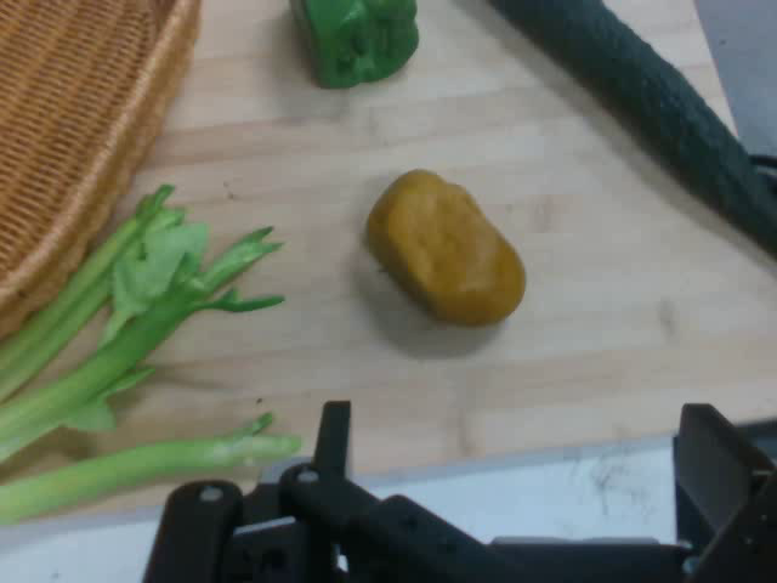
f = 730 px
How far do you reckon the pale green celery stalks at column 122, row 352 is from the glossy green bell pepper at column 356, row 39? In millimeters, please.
Approximately 209 mm
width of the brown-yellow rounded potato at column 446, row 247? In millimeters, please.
Approximately 56 mm
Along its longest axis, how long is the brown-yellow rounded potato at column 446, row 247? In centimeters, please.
Approximately 9.0 cm
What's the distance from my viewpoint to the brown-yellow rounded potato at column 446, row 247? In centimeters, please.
Approximately 36.5 cm
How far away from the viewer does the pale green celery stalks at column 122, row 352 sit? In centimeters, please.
Approximately 35.4 cm
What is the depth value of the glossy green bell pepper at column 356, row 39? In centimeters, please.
Approximately 40.8 cm
